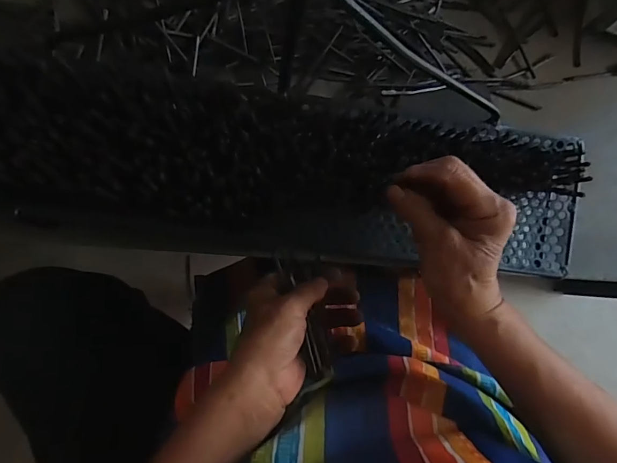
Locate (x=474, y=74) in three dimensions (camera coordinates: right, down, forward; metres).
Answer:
(0.207, -0.197, 0.512)

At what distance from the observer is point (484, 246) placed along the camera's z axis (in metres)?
0.279

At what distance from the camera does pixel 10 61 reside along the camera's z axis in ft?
1.100

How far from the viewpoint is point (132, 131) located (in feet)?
1.115

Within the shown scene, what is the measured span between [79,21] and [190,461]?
462 mm

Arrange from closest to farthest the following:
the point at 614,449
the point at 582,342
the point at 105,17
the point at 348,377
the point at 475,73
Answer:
the point at 614,449
the point at 348,377
the point at 105,17
the point at 475,73
the point at 582,342

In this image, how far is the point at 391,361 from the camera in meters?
0.378

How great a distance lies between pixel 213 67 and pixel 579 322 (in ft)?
3.458

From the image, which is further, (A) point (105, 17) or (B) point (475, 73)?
(B) point (475, 73)

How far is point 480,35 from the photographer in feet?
1.702

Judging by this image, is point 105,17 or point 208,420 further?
point 105,17

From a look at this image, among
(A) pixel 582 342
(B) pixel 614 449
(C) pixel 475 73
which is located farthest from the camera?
(A) pixel 582 342

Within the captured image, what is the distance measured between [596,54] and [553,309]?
2.281 ft

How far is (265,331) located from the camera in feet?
1.011

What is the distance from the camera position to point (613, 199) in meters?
0.529

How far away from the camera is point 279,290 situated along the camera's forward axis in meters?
0.352

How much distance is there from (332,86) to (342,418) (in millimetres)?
357

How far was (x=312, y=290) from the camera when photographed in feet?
1.174

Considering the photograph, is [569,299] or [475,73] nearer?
[475,73]

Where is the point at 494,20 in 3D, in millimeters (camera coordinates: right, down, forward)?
(238, -270, 523)

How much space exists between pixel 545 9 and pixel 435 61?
0.588 feet

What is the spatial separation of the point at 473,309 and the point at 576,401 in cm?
9.0

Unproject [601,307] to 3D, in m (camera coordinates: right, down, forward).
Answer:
(0.756, 0.197, 1.063)
